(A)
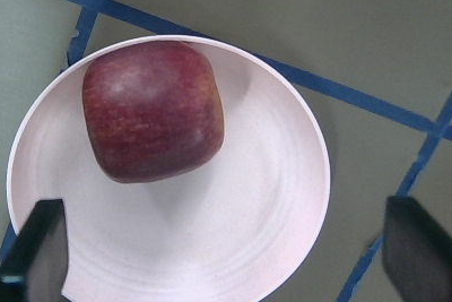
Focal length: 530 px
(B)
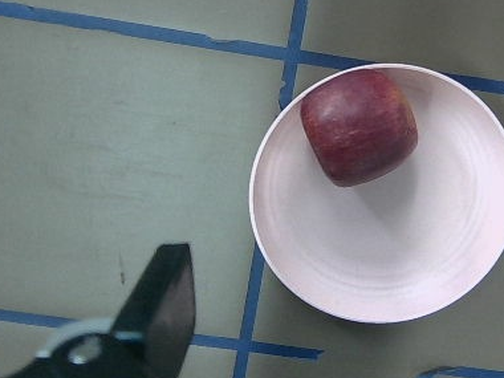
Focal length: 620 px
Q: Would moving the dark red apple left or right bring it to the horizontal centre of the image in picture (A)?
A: Right
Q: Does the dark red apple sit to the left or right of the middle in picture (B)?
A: Right
